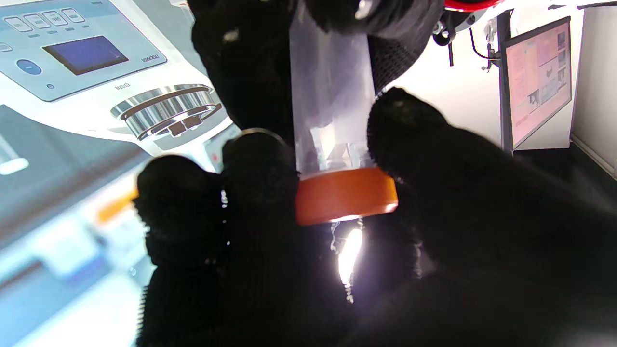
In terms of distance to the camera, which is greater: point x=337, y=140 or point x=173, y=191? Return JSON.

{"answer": "point x=337, y=140"}

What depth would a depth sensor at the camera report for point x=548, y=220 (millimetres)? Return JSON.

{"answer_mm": 49}

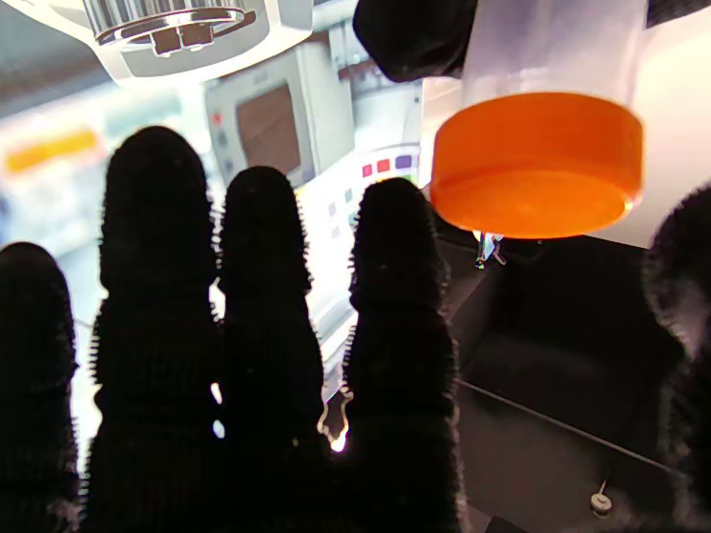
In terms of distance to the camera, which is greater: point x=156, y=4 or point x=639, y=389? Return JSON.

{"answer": "point x=639, y=389"}

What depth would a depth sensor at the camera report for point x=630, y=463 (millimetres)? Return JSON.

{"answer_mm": 3033}

